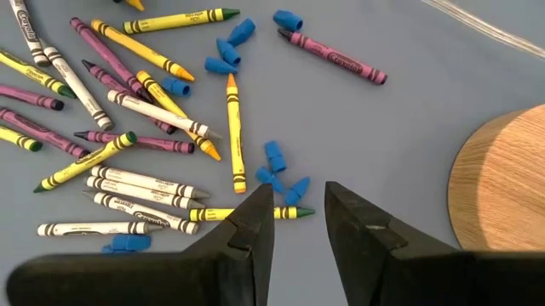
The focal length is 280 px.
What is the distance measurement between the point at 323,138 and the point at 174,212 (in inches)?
4.91

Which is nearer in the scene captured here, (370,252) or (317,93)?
(370,252)

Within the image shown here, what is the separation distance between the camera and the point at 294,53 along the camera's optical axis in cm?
21.7

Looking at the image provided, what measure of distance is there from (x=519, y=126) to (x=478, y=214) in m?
0.064

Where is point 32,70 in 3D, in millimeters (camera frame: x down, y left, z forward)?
(-63, 183, 211)

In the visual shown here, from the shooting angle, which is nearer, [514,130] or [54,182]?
[514,130]

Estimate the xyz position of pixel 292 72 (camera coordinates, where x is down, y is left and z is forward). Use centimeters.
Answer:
(-6.2, -1.7, 21.6)

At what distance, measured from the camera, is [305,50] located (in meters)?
0.217

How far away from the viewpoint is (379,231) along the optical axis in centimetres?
6.7

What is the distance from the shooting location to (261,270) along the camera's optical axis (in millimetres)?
72

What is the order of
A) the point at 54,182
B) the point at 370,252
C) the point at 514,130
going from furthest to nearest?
1. the point at 54,182
2. the point at 514,130
3. the point at 370,252

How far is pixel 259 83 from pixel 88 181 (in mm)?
146

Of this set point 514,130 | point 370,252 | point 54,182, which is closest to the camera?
point 370,252

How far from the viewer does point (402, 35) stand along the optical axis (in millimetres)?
218

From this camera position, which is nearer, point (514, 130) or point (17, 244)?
point (514, 130)

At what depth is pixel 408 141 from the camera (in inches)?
8.26

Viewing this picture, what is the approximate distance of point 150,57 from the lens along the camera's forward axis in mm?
211

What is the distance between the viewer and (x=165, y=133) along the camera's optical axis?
21.2cm

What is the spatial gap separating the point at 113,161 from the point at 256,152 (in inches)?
4.30

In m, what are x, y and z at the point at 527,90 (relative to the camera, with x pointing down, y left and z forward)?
(-0.048, -0.199, 0.213)

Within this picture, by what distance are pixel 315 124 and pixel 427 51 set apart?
10.7 centimetres

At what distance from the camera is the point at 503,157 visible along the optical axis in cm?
17.6

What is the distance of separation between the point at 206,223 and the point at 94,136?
0.350ft
